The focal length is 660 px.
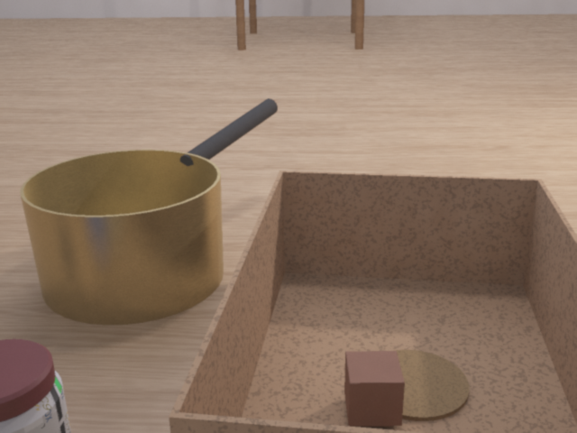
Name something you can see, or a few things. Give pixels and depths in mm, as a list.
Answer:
- pot (133, 246): 603 mm

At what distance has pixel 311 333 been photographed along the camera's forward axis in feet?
2.007

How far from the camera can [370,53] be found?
6.687 feet

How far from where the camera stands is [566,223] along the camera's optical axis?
1.797 ft

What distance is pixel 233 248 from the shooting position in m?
0.786

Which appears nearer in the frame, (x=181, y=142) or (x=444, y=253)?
(x=444, y=253)

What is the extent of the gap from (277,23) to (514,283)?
2.251 m

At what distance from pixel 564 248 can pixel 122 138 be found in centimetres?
88.1

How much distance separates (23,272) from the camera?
0.736 m

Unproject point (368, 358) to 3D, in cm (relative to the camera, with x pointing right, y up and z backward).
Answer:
(6.1, -10.8, -50.1)

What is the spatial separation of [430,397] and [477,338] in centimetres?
10.5

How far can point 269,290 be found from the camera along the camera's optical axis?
61.7 centimetres

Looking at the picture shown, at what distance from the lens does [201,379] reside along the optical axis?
38.0cm

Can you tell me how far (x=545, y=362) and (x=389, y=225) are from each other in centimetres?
20.2

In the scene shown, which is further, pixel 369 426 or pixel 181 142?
pixel 181 142

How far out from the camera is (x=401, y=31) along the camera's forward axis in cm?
249.3

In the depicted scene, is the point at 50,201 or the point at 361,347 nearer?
the point at 361,347

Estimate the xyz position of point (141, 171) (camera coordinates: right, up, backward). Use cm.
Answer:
(-17.3, 5.3, -77.6)
